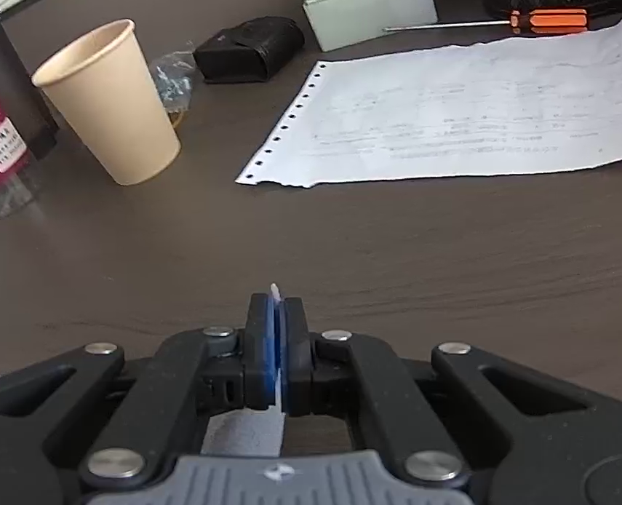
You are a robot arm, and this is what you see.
The point at (379, 236) vs the point at (159, 236): is the first one nearer the camera?
Answer: yes
Is the point at (260, 149) further away from the camera than the point at (252, 372)?
Answer: yes
Which is nearer to us in this shot, the point at (415, 166) or the point at (349, 92)?
Answer: point at (415, 166)
Could you check if the point at (191, 403) is closer to the camera than 3.1 cm?
Answer: no
Estimate the true distance between the point at (260, 149) and the point at (252, 372). Measure in cm. No need to be exact. Number only.
Answer: 26
